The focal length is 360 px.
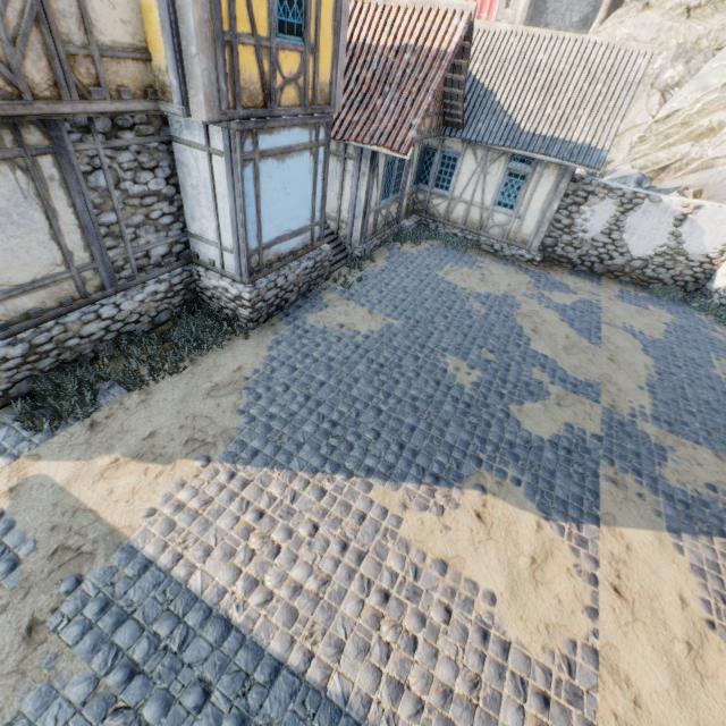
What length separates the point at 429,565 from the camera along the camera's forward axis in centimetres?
497

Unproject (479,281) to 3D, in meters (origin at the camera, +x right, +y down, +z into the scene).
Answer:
(3.81, -2.66, 11.89)

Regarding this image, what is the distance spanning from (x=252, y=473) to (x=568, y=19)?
50.0 meters

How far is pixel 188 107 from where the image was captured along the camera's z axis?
5590 mm

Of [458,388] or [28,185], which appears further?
[458,388]

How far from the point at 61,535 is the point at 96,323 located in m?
3.74

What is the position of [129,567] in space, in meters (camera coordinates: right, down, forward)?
(-2.86, 2.52, 4.46)

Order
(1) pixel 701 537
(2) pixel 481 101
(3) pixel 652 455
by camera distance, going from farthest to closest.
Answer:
(2) pixel 481 101, (3) pixel 652 455, (1) pixel 701 537

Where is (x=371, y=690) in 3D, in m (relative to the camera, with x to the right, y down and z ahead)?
(0.09, 3.53, 3.92)

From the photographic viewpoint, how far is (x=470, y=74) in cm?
1242

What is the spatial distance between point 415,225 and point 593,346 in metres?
7.84

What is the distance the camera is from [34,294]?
580cm

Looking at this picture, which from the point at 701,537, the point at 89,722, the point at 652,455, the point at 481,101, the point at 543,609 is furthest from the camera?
the point at 481,101

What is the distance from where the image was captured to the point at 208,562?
4625 mm

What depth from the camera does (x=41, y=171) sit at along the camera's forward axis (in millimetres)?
5258

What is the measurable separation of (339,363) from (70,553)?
203 inches

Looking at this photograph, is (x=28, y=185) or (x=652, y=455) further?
(x=652, y=455)

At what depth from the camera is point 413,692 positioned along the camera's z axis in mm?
3951

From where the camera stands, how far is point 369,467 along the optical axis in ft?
19.7

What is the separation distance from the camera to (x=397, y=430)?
6.69m

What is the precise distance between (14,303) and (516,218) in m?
14.0

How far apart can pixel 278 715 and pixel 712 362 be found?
12.9 meters

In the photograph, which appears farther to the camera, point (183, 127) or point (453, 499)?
point (183, 127)
